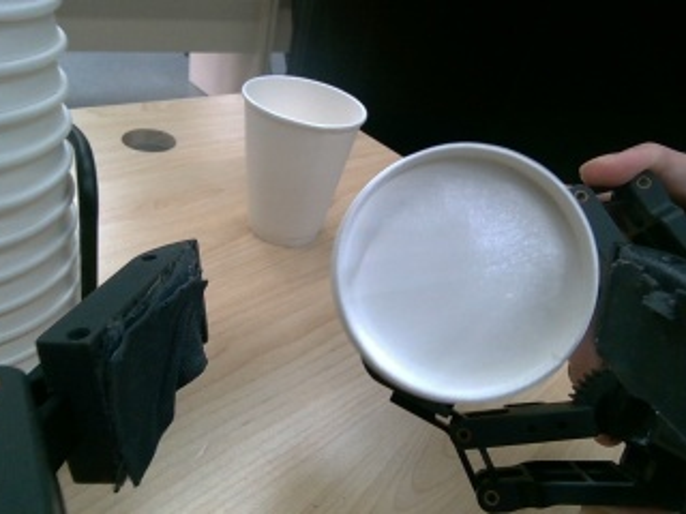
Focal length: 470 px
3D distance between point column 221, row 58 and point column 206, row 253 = 202.3cm.
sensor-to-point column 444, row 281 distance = 12.4cm.
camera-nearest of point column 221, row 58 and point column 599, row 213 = Point column 599, row 213.
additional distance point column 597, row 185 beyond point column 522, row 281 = 5.1cm.
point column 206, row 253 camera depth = 34.5cm.
